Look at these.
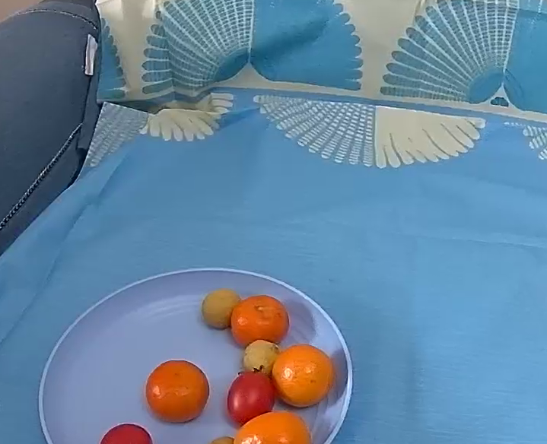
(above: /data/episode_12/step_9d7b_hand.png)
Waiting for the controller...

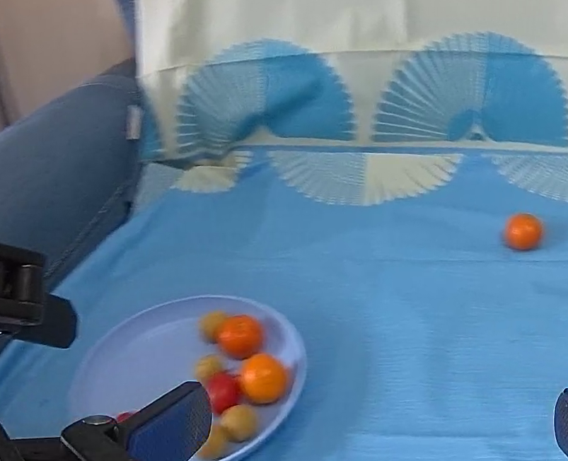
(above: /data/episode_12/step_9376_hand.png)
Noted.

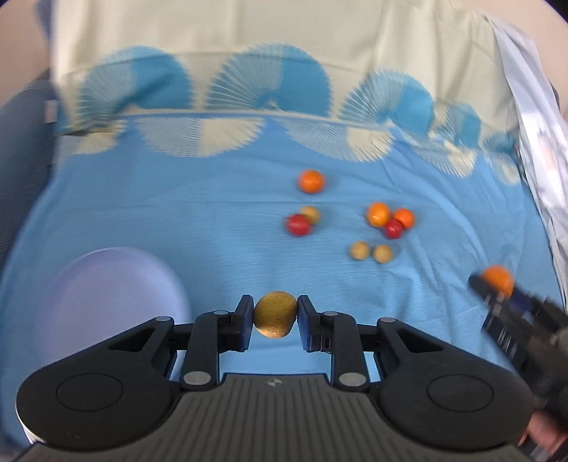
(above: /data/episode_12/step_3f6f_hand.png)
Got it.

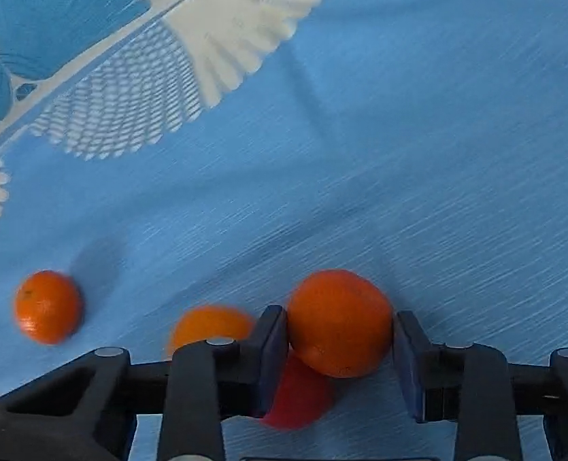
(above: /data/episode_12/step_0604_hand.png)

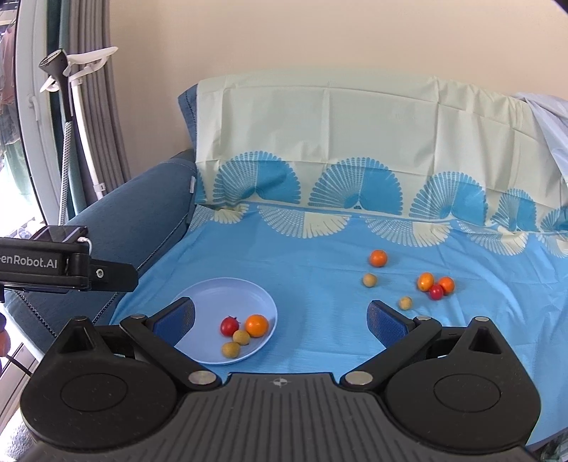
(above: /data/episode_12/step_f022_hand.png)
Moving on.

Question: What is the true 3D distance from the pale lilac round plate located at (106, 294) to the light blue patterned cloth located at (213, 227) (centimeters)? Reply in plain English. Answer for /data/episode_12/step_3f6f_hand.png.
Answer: Straight line: 16.8 centimeters.

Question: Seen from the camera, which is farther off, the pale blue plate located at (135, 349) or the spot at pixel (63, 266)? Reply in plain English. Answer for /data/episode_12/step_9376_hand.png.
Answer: The spot at pixel (63, 266) lies farther out.

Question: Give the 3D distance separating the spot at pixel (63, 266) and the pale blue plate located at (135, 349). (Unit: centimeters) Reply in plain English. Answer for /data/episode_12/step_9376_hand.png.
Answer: approx 18.8 centimeters

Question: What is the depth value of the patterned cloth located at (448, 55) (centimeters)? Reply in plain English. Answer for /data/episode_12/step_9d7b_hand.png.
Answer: That's 61.5 centimeters.

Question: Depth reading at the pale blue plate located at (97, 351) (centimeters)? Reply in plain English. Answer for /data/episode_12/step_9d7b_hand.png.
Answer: The depth is 36.6 centimeters.

